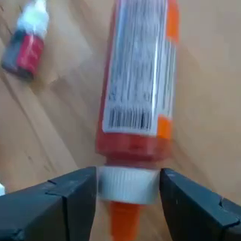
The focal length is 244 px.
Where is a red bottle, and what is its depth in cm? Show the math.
Location: (137, 75)
Opposite edges: (98, 125), (171, 131)
Apparent span = sqrt((171 - 98)^2 + (131 - 125)^2) = 73 px
True span ≈ 3.3 cm
Distance = focal length * true span / apparent span = 244 * 3.3 / 73 = 11.0 cm
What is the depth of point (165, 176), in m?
0.097
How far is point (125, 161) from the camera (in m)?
0.107
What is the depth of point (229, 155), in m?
0.124
